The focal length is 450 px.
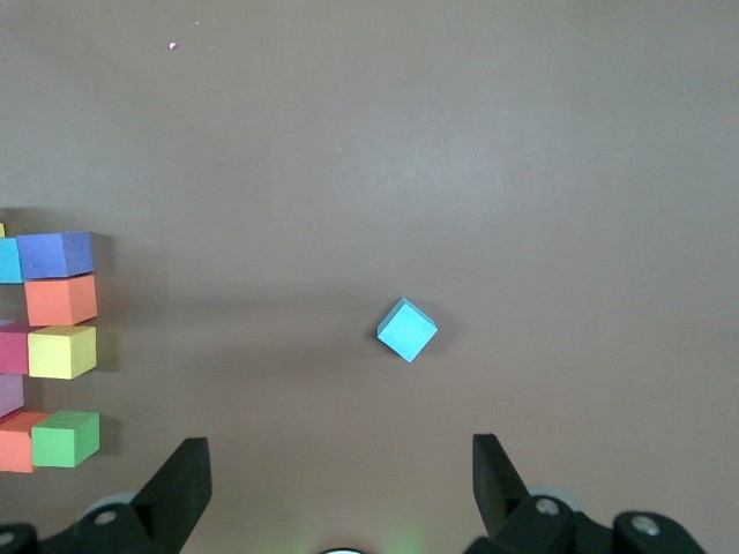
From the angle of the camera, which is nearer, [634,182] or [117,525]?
[117,525]

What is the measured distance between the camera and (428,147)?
63.3 centimetres

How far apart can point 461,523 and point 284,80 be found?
726 millimetres

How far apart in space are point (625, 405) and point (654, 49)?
519mm

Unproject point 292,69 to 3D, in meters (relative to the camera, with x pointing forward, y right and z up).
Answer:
(0.620, -0.111, 0.292)

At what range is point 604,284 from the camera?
659mm

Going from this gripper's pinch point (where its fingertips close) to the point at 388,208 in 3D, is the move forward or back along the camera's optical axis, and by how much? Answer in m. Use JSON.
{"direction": "forward", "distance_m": 0.482}

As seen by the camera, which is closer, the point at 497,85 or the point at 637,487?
the point at 497,85

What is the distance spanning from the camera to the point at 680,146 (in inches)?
24.82

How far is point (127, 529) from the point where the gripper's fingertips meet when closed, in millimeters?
79

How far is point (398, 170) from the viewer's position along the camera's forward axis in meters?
0.638

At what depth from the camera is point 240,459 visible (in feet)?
2.292

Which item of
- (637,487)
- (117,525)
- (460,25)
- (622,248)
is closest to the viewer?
(117,525)

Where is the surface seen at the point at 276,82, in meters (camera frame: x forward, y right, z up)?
(0.622, -0.134, 0.275)

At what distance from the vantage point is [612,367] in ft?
2.216

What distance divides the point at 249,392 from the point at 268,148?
0.367 metres

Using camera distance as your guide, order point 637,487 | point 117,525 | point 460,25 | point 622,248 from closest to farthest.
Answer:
1. point 117,525
2. point 460,25
3. point 622,248
4. point 637,487

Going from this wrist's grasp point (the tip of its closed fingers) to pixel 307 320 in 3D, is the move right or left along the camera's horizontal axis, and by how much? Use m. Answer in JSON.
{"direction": "left", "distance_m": 0.085}

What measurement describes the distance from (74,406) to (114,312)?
0.554 feet

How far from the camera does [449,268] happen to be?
65.7 cm

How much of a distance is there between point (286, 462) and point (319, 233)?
14.23 inches

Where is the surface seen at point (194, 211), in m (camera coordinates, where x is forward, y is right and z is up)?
(0.647, -0.258, 0.098)

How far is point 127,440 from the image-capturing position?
2.284ft

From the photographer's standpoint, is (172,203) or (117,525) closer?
(117,525)

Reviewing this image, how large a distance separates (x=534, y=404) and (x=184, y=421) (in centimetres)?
54.2

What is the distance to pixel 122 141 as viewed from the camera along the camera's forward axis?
2.081 ft

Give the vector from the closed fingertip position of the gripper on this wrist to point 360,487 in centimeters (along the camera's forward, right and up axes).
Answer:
(54.0, -0.7, -27.1)
